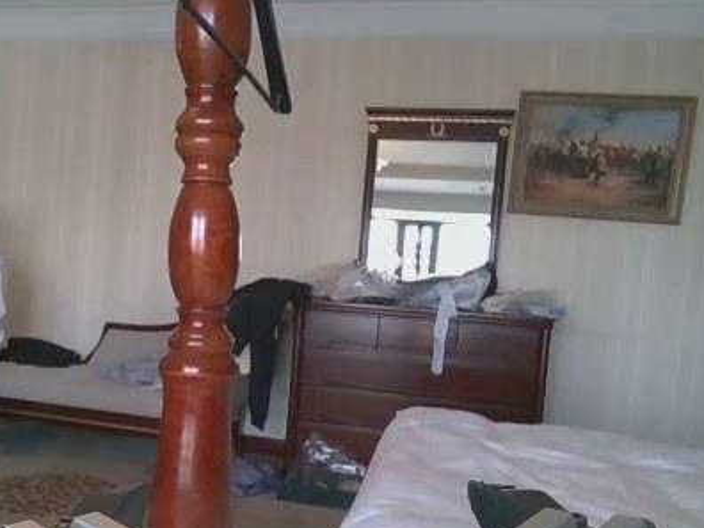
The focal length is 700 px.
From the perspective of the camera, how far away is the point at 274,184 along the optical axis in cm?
391.0

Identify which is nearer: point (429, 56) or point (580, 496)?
point (580, 496)

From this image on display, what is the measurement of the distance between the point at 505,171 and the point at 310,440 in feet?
5.553

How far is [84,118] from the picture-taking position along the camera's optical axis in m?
4.073

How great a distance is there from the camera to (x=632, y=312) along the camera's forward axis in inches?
143.87

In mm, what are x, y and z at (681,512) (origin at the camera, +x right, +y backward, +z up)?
(514, -1119, -391)

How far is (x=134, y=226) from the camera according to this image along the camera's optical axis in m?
3.996

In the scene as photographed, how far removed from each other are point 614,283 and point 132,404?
96.79 inches

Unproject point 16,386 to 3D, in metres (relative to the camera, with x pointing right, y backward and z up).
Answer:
(-1.692, -3.341, -0.614)

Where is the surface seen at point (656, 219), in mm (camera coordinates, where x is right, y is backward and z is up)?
(1489, -3659, 208)

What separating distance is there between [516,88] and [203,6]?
3261 mm

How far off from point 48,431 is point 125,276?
0.987m

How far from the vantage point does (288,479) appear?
3.105 meters

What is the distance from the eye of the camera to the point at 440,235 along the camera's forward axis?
3.748m

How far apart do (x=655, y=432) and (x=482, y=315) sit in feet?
3.766

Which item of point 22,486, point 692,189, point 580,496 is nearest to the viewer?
point 580,496

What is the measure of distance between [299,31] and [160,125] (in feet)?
3.057

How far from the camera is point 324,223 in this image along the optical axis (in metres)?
3.864

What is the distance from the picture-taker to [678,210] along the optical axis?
3650 mm

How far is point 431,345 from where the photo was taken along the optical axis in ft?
10.749

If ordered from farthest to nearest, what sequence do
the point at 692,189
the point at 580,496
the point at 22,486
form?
the point at 692,189, the point at 22,486, the point at 580,496

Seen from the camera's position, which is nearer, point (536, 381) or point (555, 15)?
point (536, 381)
